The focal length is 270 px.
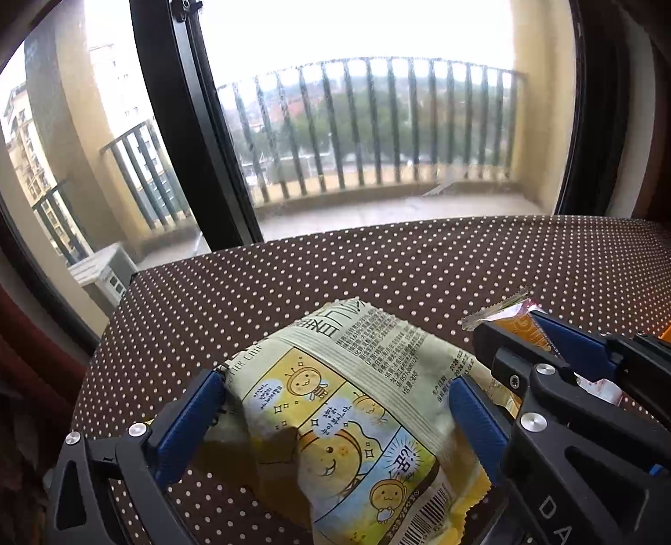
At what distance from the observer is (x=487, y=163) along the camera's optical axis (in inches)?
17.99

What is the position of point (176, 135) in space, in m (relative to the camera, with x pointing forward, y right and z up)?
(0.304, -0.227, 0.203)

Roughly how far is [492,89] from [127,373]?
68.4 centimetres

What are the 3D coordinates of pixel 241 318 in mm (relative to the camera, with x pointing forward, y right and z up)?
(235, -87, -41)

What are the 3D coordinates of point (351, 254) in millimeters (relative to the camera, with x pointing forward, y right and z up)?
(280, 16, 19)

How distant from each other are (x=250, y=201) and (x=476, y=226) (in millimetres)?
373

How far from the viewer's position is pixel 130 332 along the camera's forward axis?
0.809ft

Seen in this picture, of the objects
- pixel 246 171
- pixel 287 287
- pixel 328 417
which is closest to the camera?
pixel 328 417

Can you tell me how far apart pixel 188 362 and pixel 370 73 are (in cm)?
46.6

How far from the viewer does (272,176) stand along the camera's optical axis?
1.502ft

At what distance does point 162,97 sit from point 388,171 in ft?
1.333

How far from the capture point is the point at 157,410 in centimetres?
17.1

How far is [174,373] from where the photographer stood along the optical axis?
0.658ft

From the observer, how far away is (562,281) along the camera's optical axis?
206 millimetres

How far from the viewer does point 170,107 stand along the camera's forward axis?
27.4 cm

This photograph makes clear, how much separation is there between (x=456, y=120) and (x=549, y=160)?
0.862ft

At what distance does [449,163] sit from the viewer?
46.4 centimetres

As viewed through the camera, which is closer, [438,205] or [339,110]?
[339,110]

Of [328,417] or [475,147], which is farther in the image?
[475,147]

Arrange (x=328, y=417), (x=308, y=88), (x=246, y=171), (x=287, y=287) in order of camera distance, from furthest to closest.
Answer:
(x=246, y=171) > (x=308, y=88) > (x=287, y=287) > (x=328, y=417)

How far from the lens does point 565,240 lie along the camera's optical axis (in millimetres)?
251

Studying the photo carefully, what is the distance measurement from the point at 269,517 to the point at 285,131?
19.25 inches

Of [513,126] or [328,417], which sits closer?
[328,417]
